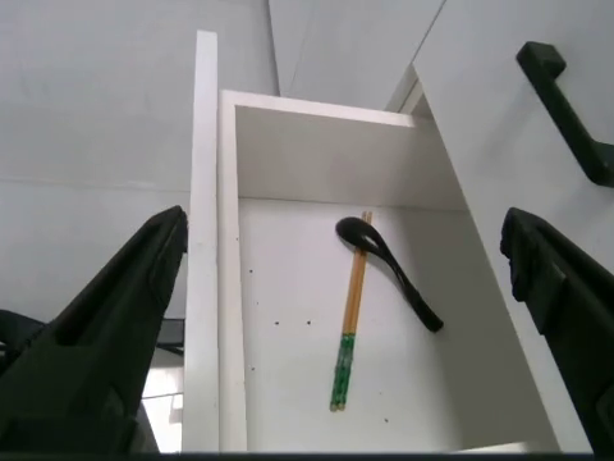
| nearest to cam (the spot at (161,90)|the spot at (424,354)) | the spot at (424,354) |
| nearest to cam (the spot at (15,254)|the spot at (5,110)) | the spot at (15,254) |
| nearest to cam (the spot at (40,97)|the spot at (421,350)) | the spot at (421,350) |
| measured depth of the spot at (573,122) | 8.1 in |
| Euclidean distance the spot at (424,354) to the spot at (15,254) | 28.2 in |
